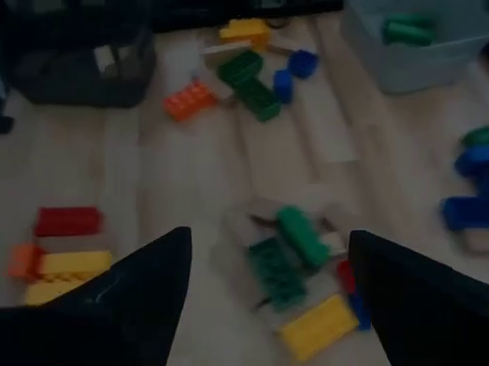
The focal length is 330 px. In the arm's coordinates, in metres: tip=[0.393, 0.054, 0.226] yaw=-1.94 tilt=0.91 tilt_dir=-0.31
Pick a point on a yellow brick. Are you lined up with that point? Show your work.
Yellow brick: pixel (309, 334)
Where the gripper would land if lowered vertically: (274, 336)
Gap right in the picture ≈ 0.031 m
Gap up in the picture ≈ -0.002 m
Picture right, in the arm's axes = (cos(yaw), sin(yaw)) = (cos(-1.94), sin(-1.94)) = (-0.361, -0.933)
Picture up, in the arm's axes = (-sin(yaw), cos(yaw)) = (0.933, -0.361)
Move = gap right × picture right + gap up × picture up = 0.031 × (-0.361, -0.933) + (-0.002) × (0.933, -0.361) = (-0.013, -0.028) m
Target = tip + move = (0.393, 0.054) + (-0.013, -0.028) = (0.380, 0.026) m
Length of the move = √((-0.013)² + (-0.028)²) = 0.031 m
Lined up (within 0.02 m)? 0.031 ≥ 0.02, so no
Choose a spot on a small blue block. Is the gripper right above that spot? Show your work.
Small blue block: pixel (303, 61)
Where the gripper would land if lowered vertically: (274, 336)
Gap right in the picture ≈ 0.057 m
Gap up in the picture ≈ 0.359 m
Picture right, in the arm's axes = (cos(yaw), sin(yaw)) = (cos(-1.94), sin(-1.94)) = (-0.361, -0.933)
Picture up, in the arm's axes = (-sin(yaw), cos(yaw)) = (0.933, -0.361)
Move = gap right × picture right + gap up × picture up = 0.057 × (-0.361, -0.933) + 0.359 × (0.933, -0.361) = (0.314, -0.183) m
Target = tip + move = (0.393, 0.054) + (0.314, -0.183) = (0.707, -0.129) m
Length of the move = √(0.314² + (-0.183)²) = 0.363 m
Lined up (within 0.02 m)? 0.363 ≥ 0.02, so no
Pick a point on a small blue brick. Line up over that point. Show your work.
Small blue brick: pixel (470, 212)
Where the gripper would land if lowered vertically: (274, 336)
Gap right in the picture ≈ 0.210 m
Gap up in the picture ≈ 0.116 m
Picture right, in the arm's axes = (cos(yaw), sin(yaw)) = (cos(-1.94), sin(-1.94)) = (-0.361, -0.933)
Picture up, in the arm's axes = (-sin(yaw), cos(yaw)) = (0.933, -0.361)
Move = gap right × picture right + gap up × picture up = 0.210 × (-0.361, -0.933) + 0.116 × (0.933, -0.361) = (0.032, -0.238) m
Target = tip + move = (0.393, 0.054) + (0.032, -0.238) = (0.425, -0.184) m
Length of the move = √(0.032² + (-0.238)²) = 0.240 m
Already lined up (within 0.02 m)? 0.240 ≥ 0.02, so no
